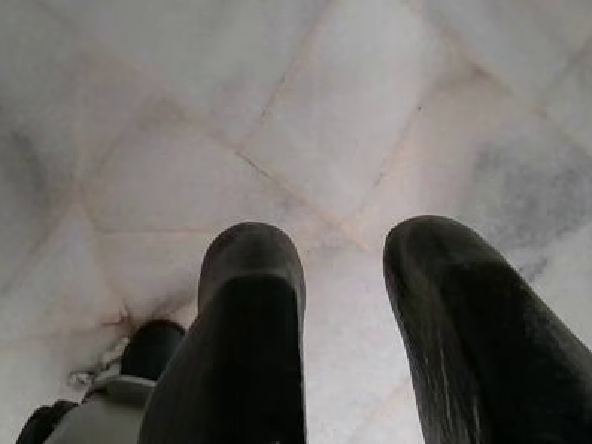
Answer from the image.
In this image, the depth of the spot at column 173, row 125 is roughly 64.8 centimetres.
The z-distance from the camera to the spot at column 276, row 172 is 66.6 centimetres.
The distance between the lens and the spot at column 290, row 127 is 67.1 centimetres.
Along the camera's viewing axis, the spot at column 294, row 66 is 67.4 centimetres out.
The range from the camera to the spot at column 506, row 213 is 71.5 centimetres.
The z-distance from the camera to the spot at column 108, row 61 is 63.8 centimetres.
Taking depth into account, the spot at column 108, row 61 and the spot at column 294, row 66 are 20.5 centimetres apart.
